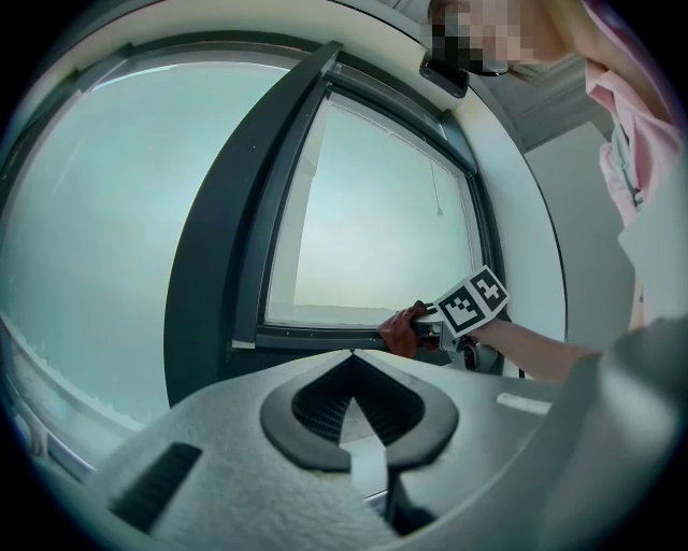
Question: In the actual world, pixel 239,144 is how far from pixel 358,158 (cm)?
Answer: I get 35.0 centimetres.

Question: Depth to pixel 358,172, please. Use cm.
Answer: 42.8 centimetres, roughly.

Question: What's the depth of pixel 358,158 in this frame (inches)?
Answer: The depth is 17.2 inches.

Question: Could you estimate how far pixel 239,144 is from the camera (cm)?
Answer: Looks like 19.2 centimetres.

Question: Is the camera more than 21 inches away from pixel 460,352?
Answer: No

